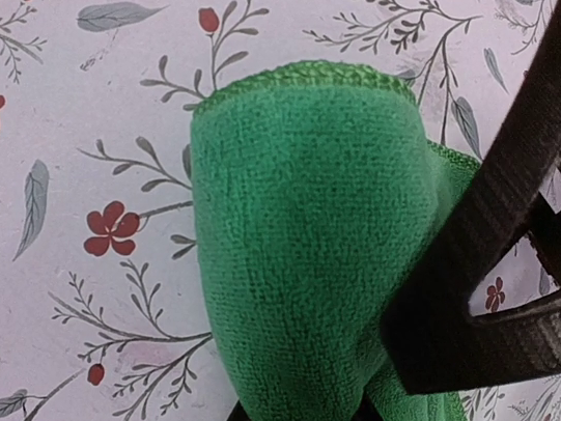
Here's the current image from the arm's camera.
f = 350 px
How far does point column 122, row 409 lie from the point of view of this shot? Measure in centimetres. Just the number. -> 9.9
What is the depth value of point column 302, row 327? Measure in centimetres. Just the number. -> 6.6
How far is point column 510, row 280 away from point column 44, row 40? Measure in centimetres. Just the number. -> 22.7
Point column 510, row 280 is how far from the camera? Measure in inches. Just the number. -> 6.0
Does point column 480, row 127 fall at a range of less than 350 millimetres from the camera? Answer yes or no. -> yes
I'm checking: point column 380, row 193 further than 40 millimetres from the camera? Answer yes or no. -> yes
